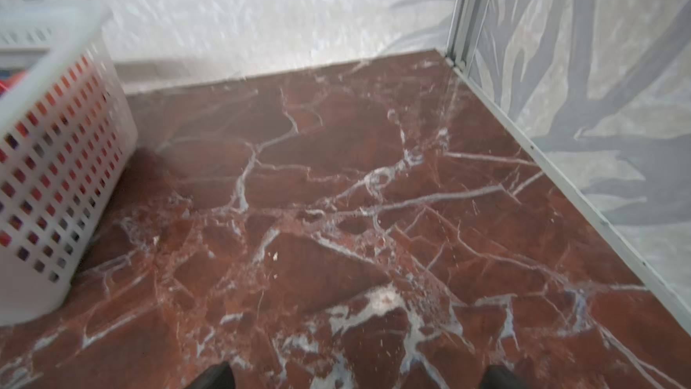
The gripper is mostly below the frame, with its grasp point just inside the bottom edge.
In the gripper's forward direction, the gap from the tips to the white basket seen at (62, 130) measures 0.121 m.
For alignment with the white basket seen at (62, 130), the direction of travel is left.
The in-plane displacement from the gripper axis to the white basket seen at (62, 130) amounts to 0.199 m to the left and 0.061 m up.
